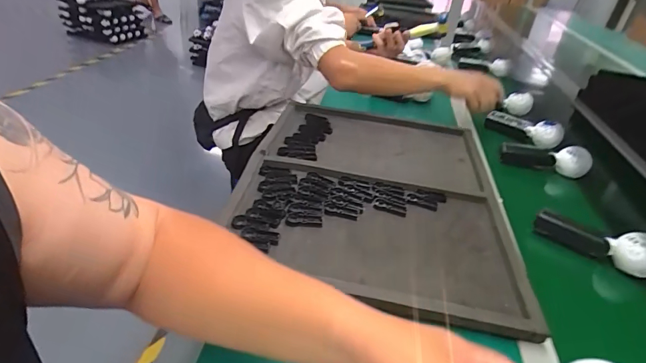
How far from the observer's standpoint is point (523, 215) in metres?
0.868

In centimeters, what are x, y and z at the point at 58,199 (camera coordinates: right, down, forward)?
(-17.7, 1.2, 26.3)

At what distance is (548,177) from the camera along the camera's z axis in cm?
85.6

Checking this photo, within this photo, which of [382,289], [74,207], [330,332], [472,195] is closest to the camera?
[74,207]

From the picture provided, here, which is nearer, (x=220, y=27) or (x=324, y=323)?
(x=324, y=323)

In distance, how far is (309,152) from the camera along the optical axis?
76.8 centimetres

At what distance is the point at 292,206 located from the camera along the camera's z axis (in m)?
0.613

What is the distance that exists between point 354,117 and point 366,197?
318 millimetres

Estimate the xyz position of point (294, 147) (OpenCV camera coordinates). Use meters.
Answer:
(-0.056, -0.068, 0.778)

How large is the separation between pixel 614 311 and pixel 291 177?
55.7cm

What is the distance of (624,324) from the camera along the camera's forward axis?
613 mm

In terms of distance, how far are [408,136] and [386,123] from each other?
0.068 meters

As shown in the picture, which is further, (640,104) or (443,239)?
(640,104)

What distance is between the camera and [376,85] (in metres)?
0.894

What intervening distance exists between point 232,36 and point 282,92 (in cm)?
19.0

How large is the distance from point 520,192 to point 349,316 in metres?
0.695

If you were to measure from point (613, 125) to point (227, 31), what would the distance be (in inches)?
49.99

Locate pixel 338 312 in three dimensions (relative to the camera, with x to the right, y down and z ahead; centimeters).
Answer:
(1.2, 10.8, 32.4)

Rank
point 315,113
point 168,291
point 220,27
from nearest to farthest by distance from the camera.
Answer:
point 168,291
point 315,113
point 220,27

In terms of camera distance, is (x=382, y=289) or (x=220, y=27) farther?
(x=220, y=27)

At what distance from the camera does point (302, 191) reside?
25.48 inches

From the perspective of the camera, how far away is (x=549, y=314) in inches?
26.44

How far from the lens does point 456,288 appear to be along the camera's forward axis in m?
0.502
